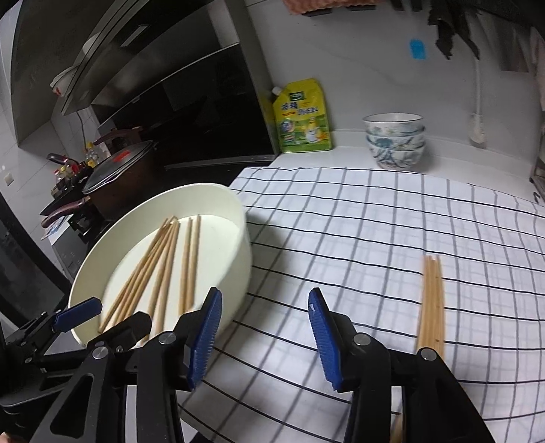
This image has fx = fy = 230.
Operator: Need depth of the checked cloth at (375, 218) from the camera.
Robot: 30.5 cm
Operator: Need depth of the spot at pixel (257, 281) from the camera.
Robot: 27.5 cm
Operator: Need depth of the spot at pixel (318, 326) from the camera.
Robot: 9.5 cm
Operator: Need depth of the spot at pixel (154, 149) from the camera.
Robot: 41.7 cm
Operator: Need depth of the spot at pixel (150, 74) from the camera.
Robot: 50.6 cm
